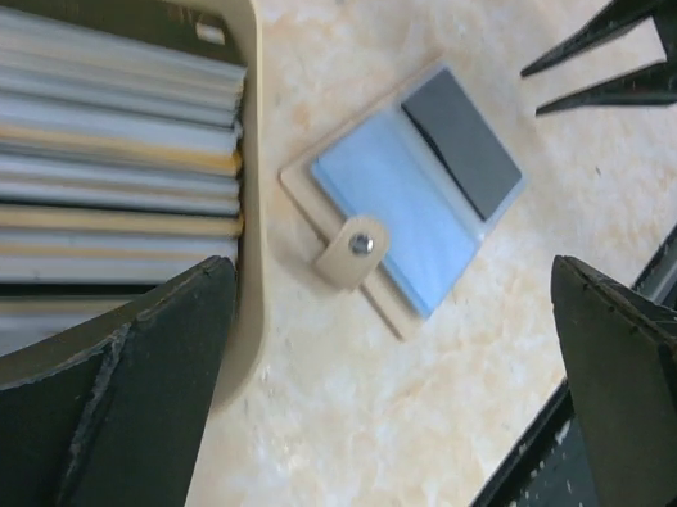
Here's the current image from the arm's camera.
The longest side of the grey card near (443, 114) is approximately 86 mm.
The z-distance from the camera to the grey card near (443, 114) is 333 mm.
